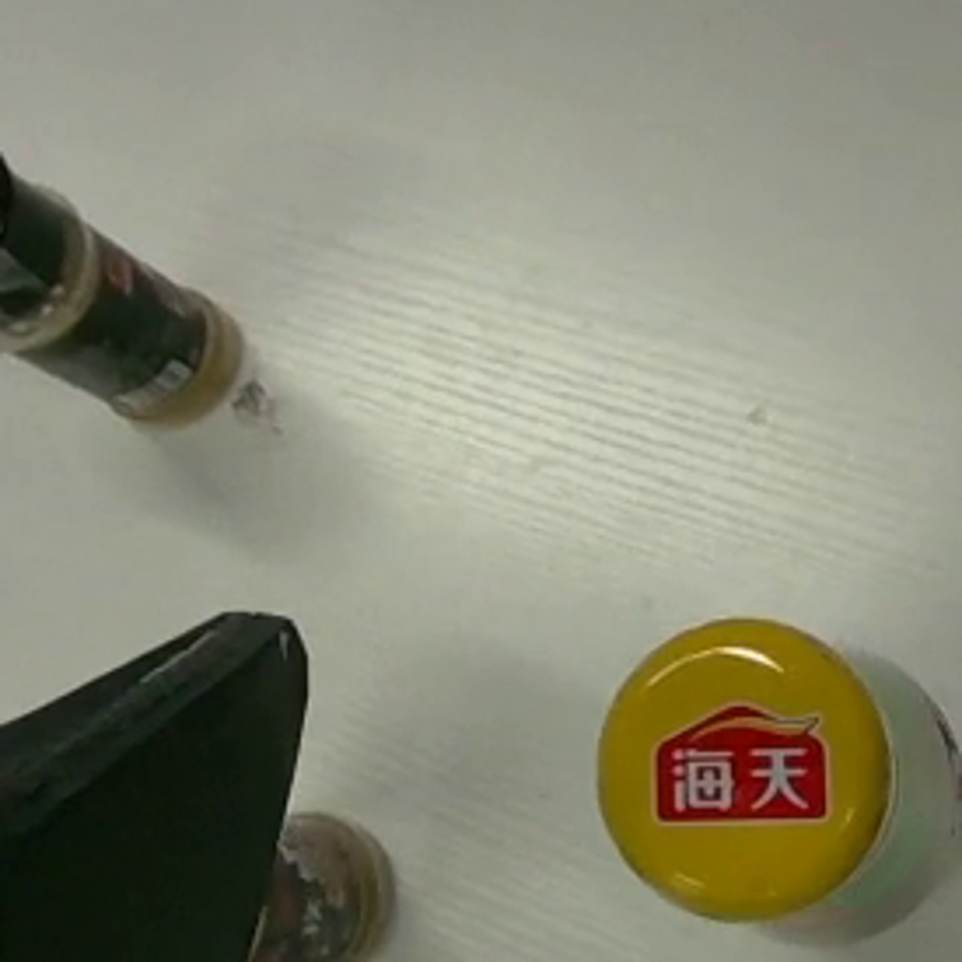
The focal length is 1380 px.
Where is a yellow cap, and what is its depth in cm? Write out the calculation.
Pixel: (743, 739)
Endpoints: (745, 620), (745, 918)
Size in pixels = 918 - 620 = 298 px
Physical size ≈ 3.3 cm
Distance = focal length · physical size / size in pixels = 1380 · 3.3 / 298 = 15.3 cm
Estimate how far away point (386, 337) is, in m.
0.380
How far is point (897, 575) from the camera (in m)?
0.340
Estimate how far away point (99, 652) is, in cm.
37.0
